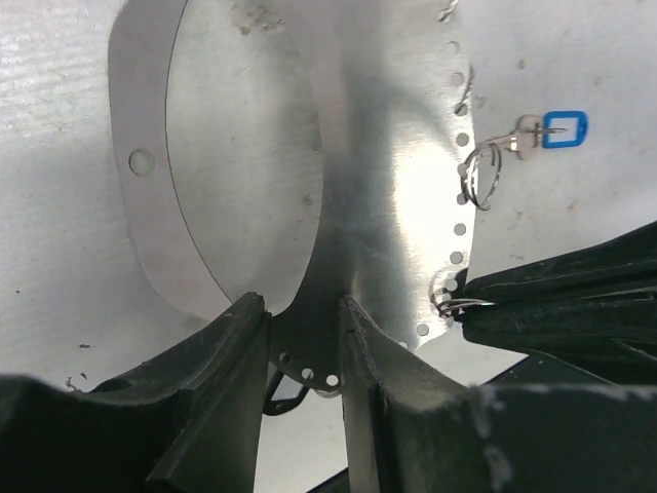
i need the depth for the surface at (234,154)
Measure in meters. Somewhere near 0.17m.
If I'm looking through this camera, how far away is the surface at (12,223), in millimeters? Depth: 140mm.
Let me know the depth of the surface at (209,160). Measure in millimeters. Estimated at 169mm.
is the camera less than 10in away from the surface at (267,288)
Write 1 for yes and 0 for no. 1
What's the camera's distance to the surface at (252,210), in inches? 7in from the camera.
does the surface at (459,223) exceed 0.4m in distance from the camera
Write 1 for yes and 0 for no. 0
